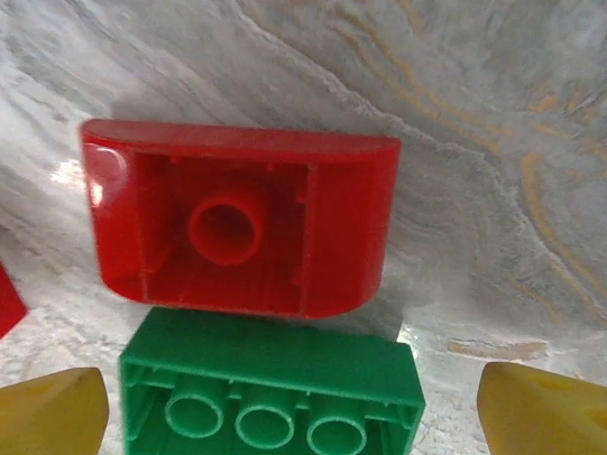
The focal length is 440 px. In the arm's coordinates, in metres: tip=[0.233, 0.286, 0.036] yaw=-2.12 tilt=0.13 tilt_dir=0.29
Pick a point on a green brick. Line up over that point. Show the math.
Green brick: pixel (270, 406)
Spot straight below the gripper: (294, 381)
Gap right in the picture ≈ -0.005 m
Gap up in the picture ≈ -0.004 m
Picture right, in the arm's axes = (cos(yaw), sin(yaw)) = (cos(-2.12), sin(-2.12)) = (-0.522, -0.853)
Picture up, in the arm's axes = (-sin(yaw), cos(yaw)) = (0.853, -0.522)
Move = gap right × picture right + gap up × picture up = -0.005 × (-0.522, -0.853) + (-0.004) × (0.853, -0.522) = (-0.001, 0.006) m
Goal = tip + move = (0.233, 0.286) + (-0.001, 0.006) = (0.232, 0.292) m
Distance to move = √((-0.001)² + 0.006²) = 0.006 m
Lined up before moving (within 0.02 m)? 0.006 < 0.02, so yes
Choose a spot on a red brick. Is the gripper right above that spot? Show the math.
Red brick: pixel (238, 221)
Spot straight below the gripper: (294, 381)
Gap right in the picture ≈ -0.010 m
Gap up in the picture ≈ 0.036 m
Picture right, in the arm's axes = (cos(yaw), sin(yaw)) = (cos(-2.12), sin(-2.12)) = (-0.522, -0.853)
Picture up, in the arm's axes = (-sin(yaw), cos(yaw)) = (0.853, -0.522)
Move = gap right × picture right + gap up × picture up = -0.010 × (-0.522, -0.853) + 0.036 × (0.853, -0.522) = (0.036, -0.010) m
Goal = tip + move = (0.233, 0.286) + (0.036, -0.010) = (0.269, 0.276) m
Distance to move = √(0.036² + (-0.010)²) = 0.037 m
Lined up (within 0.02 m)? 0.037 ≥ 0.02, so no
